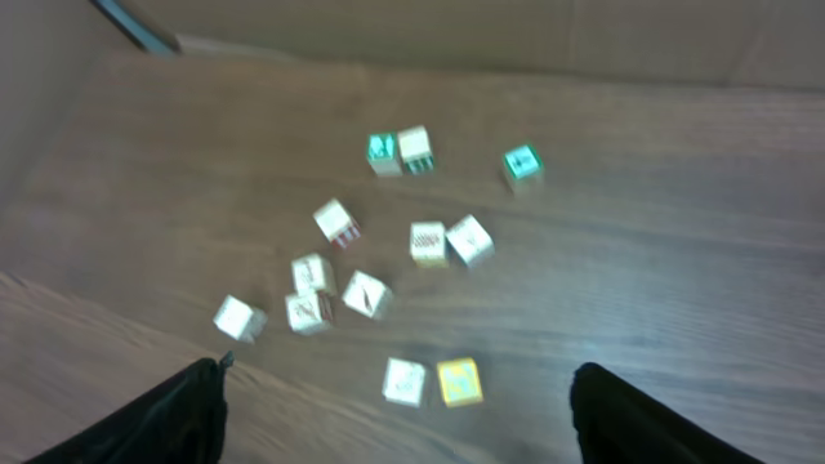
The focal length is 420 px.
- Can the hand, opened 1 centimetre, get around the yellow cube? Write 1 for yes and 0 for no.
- 0
